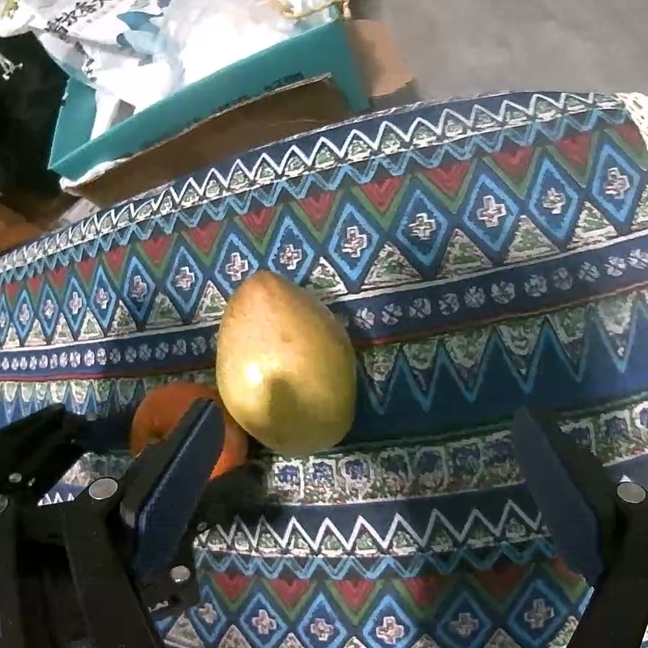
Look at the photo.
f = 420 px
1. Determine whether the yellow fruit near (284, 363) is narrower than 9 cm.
yes
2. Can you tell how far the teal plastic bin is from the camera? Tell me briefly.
About 33.0 cm from the camera.
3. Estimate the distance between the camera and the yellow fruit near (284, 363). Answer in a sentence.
That's 15.6 cm.
